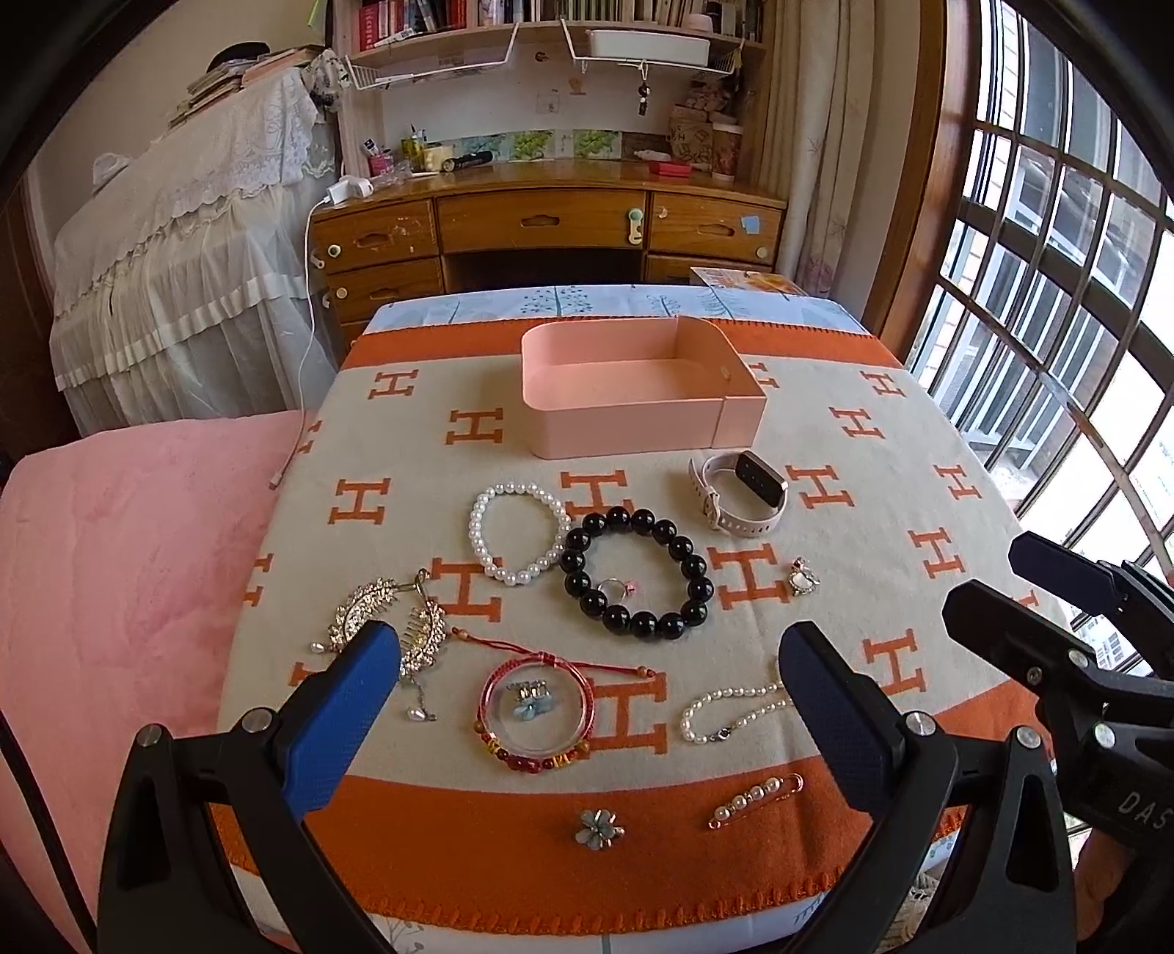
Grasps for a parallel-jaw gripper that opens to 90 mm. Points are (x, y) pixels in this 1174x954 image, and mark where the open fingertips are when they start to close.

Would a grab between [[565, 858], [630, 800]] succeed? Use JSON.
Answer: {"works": true}

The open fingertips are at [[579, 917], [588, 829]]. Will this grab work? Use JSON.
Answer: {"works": false, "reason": "finger_hits_object"}

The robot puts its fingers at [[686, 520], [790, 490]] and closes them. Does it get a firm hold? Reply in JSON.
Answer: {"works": true}

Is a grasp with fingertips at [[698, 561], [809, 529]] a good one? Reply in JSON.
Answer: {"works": false, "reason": "slips"}

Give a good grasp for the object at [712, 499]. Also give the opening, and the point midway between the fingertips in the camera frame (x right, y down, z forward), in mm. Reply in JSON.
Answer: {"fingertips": [[674, 472], [791, 520]], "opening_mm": 90, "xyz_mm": [103, -2, 301]}

